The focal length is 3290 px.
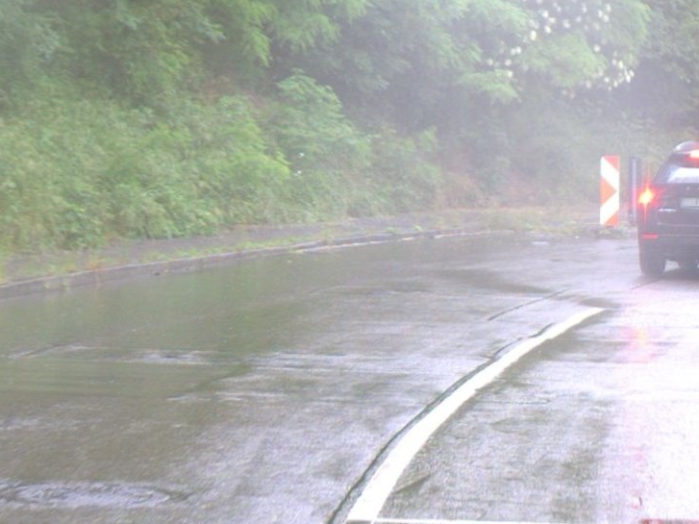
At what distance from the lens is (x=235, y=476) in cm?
1513

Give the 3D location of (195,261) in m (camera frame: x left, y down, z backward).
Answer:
(1.64, -0.01, -35.04)

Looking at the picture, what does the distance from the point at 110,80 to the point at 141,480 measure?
1061 inches

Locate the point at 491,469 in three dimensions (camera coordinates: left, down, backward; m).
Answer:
(-0.68, 0.98, -15.79)

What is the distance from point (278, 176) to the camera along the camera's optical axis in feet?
136

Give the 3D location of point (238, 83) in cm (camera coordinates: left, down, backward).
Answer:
(154, -248, -4599)

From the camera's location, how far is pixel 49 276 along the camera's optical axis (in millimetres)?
30693

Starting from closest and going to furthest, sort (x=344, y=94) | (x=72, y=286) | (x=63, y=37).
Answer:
(x=72, y=286), (x=63, y=37), (x=344, y=94)

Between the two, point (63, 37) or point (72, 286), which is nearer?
point (72, 286)

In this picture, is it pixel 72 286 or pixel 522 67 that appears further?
pixel 522 67

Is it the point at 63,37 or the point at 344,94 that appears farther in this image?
the point at 344,94

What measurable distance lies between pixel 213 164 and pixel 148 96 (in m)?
1.39

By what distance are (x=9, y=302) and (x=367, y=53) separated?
2007 centimetres

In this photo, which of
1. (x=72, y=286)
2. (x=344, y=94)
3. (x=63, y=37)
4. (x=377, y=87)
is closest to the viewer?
(x=72, y=286)

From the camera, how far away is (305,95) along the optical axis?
47.9 m

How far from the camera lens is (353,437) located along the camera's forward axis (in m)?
17.3

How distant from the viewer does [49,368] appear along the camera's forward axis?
35.3 meters

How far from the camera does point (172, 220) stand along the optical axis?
38.5 meters

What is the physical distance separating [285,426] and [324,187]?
26937 mm

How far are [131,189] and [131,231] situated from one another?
928mm

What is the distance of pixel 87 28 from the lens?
41.1 meters

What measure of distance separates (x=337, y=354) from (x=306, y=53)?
87.5 feet

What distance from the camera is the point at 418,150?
159 ft
